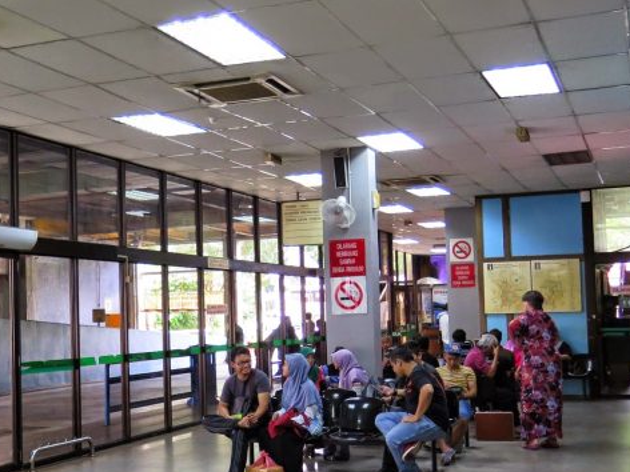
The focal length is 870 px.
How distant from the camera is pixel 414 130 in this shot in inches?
362

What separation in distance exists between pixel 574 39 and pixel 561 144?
158 inches

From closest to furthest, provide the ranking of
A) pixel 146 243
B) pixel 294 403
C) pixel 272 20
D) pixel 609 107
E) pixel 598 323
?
1. pixel 272 20
2. pixel 294 403
3. pixel 609 107
4. pixel 146 243
5. pixel 598 323

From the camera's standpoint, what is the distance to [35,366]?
841 cm

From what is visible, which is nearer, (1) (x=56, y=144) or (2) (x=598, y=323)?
(1) (x=56, y=144)

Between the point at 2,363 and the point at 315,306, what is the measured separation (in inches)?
218

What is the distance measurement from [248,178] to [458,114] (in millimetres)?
4016

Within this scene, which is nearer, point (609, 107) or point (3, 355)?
point (609, 107)

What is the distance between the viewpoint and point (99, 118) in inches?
316

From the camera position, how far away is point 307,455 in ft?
26.9

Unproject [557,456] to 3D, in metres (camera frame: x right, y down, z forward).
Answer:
(2.23, 2.05, 8.24)

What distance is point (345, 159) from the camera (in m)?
9.93

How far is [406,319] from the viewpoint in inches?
908

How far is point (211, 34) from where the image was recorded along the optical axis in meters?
5.95

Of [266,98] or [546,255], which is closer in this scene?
[266,98]

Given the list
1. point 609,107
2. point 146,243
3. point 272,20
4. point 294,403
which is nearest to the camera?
point 272,20

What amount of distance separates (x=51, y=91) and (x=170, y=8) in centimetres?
208

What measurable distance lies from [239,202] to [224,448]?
5011mm

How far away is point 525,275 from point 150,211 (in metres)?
6.26

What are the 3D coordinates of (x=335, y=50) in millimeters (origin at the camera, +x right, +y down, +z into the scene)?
(142, -1347, 6386)

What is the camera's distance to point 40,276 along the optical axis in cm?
946

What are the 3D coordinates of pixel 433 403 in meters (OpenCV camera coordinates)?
(0.93, 1.33, 6.98)

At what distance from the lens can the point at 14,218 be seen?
8.19 meters
